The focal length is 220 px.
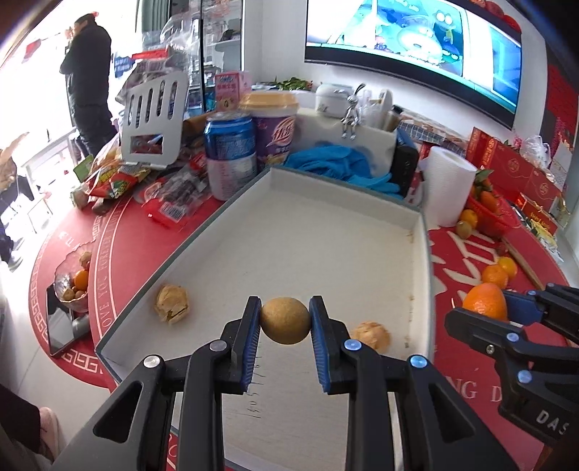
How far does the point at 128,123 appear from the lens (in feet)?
0.829

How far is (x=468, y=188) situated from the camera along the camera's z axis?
227mm

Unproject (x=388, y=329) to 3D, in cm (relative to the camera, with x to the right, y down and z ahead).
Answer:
(8.6, 6.8, 16.2)

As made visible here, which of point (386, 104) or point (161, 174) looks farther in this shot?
point (161, 174)

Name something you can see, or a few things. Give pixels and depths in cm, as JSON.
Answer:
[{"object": "brown kiwi", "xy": [285, 320], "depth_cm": 10.2}, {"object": "grey tray", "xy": [231, 202], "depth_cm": 23.0}]

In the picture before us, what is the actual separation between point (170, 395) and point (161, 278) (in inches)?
4.67

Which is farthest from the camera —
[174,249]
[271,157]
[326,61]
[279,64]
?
[279,64]

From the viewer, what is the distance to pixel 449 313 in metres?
0.097

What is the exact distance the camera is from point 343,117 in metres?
0.265

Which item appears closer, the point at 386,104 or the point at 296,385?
the point at 296,385

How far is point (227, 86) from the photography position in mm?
250

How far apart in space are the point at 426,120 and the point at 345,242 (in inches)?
68.43

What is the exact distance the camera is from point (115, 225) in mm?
248

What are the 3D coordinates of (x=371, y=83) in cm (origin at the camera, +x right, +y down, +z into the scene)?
(70.5, -133.2, 134.5)

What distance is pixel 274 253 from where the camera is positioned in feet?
0.715

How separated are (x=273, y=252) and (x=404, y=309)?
0.449ft

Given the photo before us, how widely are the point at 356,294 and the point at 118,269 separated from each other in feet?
0.818

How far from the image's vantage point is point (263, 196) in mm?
284
